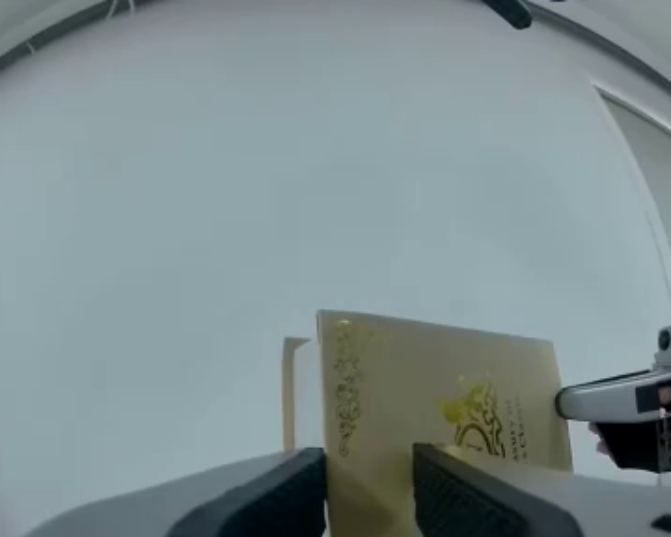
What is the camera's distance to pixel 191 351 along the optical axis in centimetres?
44.3

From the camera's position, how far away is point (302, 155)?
1.931 ft

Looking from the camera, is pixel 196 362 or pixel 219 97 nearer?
pixel 196 362

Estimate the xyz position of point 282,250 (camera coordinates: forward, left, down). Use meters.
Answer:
(0.510, 0.096, -0.033)

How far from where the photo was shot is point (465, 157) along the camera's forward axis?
59.7 cm

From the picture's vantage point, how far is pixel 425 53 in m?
0.749

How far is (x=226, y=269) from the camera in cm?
49.8

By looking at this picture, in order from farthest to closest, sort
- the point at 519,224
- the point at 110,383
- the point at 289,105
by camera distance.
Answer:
the point at 289,105 > the point at 519,224 > the point at 110,383

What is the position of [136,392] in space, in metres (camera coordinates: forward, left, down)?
(0.415, 0.354, 0.205)

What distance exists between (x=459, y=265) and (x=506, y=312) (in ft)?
0.419

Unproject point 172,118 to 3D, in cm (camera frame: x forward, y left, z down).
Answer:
(64.3, 41.5, -38.6)

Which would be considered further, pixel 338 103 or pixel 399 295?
pixel 338 103

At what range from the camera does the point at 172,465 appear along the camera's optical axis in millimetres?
371

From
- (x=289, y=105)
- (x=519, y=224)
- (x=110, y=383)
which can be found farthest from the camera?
(x=289, y=105)

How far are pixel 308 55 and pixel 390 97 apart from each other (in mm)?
289

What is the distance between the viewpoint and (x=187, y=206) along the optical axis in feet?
1.794

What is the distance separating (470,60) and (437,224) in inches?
26.37

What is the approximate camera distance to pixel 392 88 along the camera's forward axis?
67.5 centimetres

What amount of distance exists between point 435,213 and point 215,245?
428 mm

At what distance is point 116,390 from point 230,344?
0.240m

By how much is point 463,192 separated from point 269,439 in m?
0.600

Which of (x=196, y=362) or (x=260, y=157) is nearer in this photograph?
(x=196, y=362)

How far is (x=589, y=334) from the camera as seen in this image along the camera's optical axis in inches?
17.77
